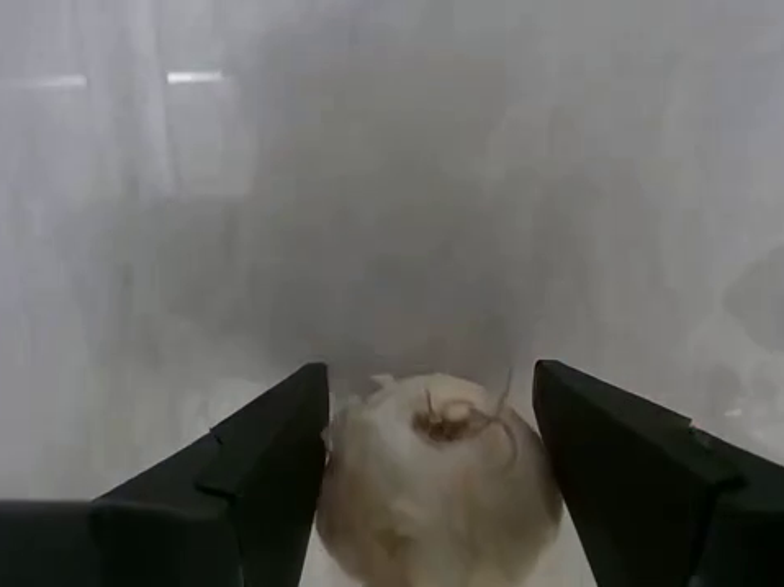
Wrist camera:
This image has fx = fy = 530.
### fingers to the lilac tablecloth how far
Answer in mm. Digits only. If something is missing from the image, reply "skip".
skip

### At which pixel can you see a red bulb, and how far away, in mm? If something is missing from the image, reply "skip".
skip

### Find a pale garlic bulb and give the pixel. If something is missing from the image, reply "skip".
439,476

